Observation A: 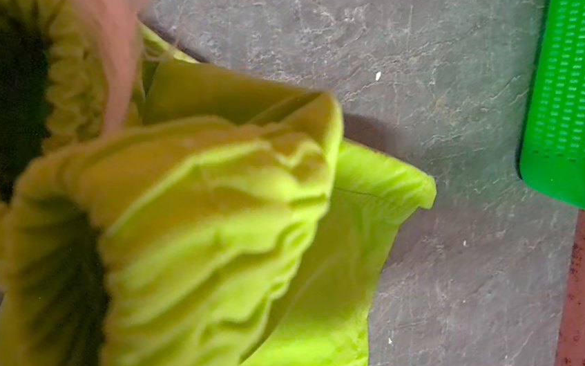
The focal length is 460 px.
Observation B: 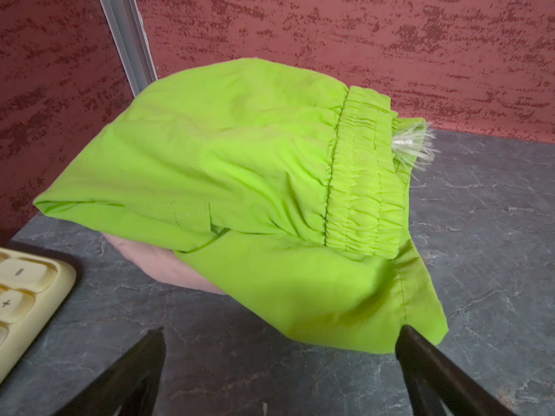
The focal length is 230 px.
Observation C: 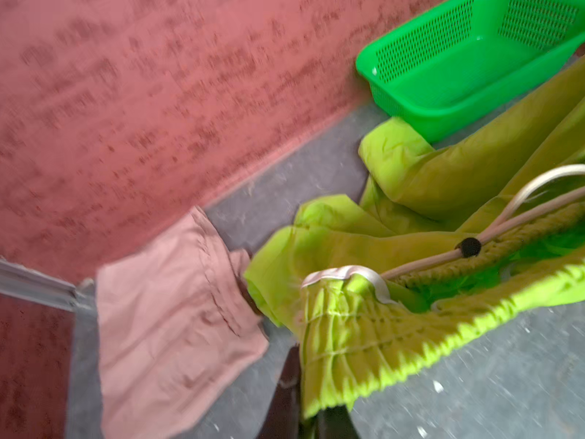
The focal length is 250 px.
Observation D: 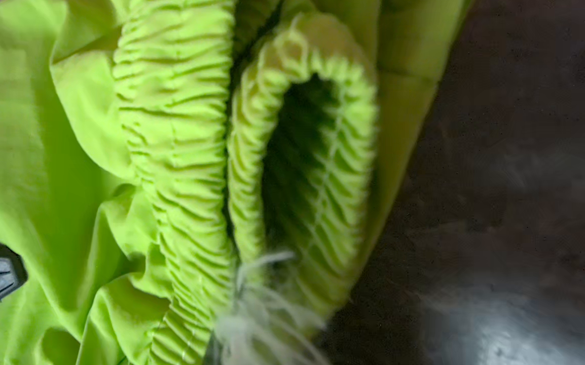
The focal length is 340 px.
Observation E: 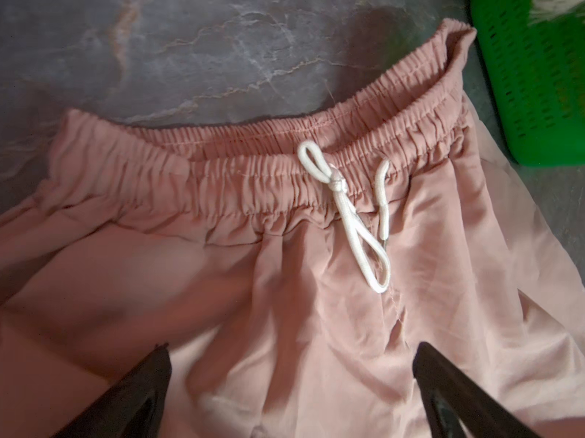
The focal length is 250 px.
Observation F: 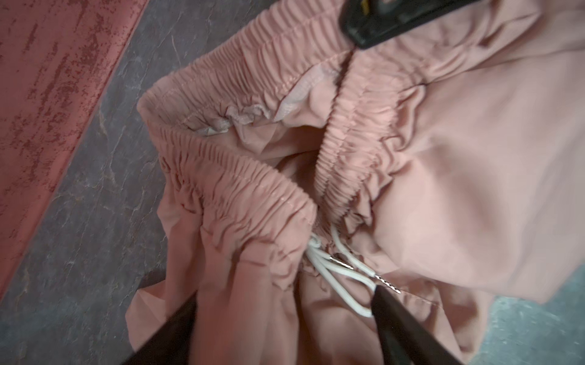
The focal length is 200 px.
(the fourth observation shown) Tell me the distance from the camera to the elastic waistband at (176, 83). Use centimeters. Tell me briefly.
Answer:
Around 7.8 centimeters.
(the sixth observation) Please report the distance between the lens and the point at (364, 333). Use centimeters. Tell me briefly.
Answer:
Maybe 14.7 centimeters.
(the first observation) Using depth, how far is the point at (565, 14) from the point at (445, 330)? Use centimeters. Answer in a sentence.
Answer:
I'd say 34.4 centimeters.
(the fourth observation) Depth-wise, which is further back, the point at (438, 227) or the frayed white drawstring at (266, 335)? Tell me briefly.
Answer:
The point at (438, 227), I'd say.
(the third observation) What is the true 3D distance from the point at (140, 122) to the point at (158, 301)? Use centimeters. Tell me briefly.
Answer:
~28.6 centimeters
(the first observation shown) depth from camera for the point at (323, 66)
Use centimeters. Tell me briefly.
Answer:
Roughly 39.6 centimeters from the viewpoint.
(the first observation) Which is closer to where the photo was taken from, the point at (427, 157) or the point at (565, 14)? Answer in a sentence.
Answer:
The point at (427, 157) sits closer.
